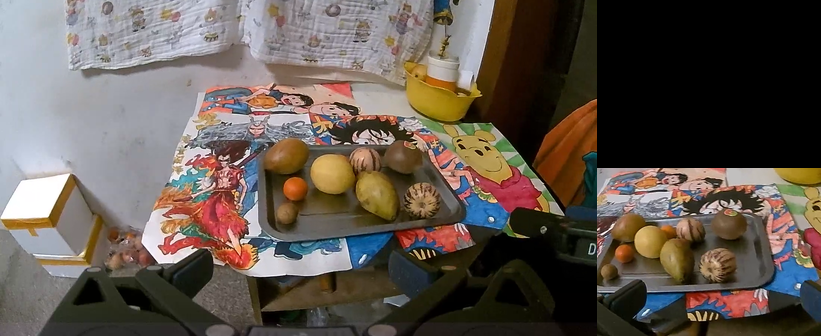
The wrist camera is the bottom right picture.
Tell me the distance between the dark metal tray at pixel (759, 260) and the yellow-green mango at pixel (677, 259). Answer in centimeters.
Answer:
13.3
For a two-finger grasp, how wide is the yellow-green mango at pixel (677, 259) (centimeters)?
Answer:
5.2
Give the depth of the dark metal tray at pixel (759, 260) relative to the camera. Answer in centimeters.
Answer:
38.3
